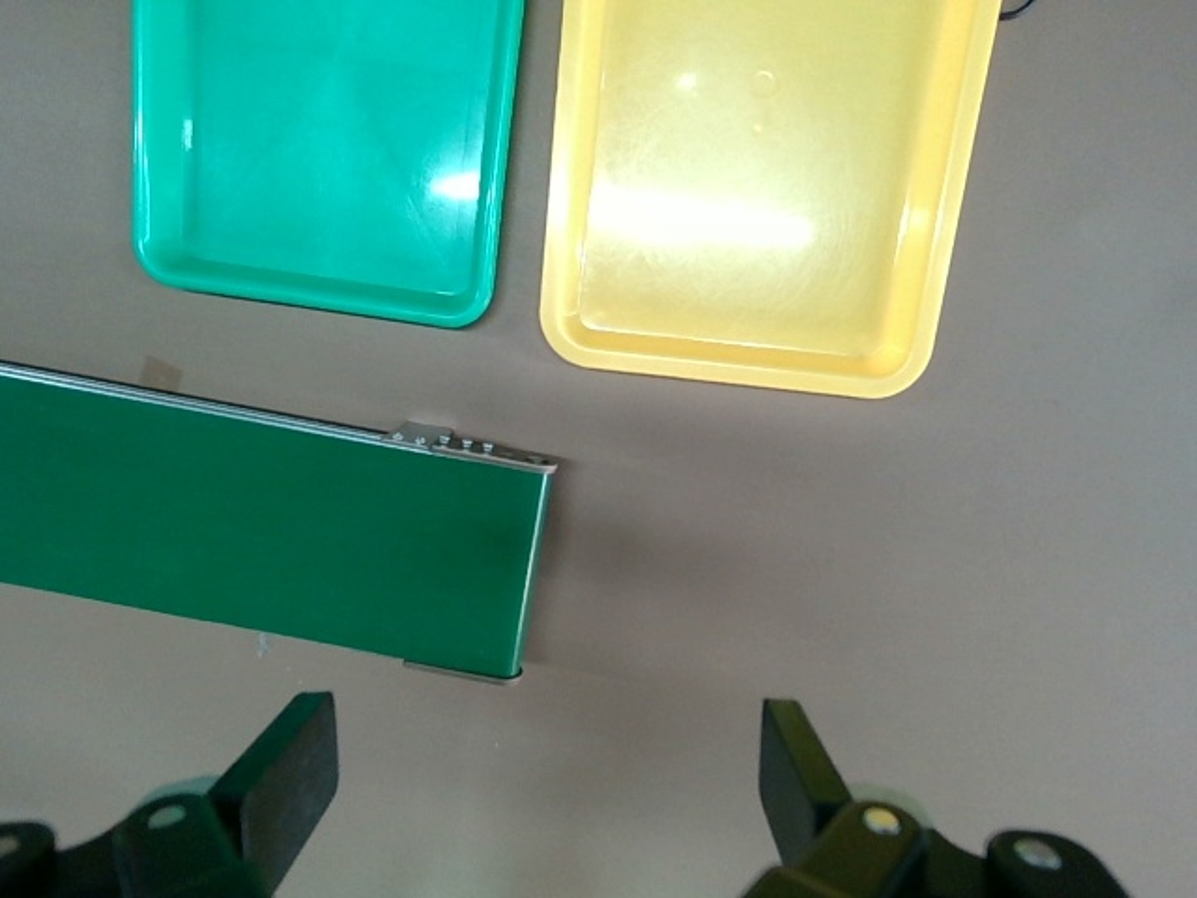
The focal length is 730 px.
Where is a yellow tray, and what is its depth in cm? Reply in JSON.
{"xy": [762, 154], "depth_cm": 48.6}
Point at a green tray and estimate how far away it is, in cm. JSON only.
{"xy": [322, 139], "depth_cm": 49.7}
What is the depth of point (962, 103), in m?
0.45
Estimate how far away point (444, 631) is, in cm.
49.8
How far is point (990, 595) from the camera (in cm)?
54.5
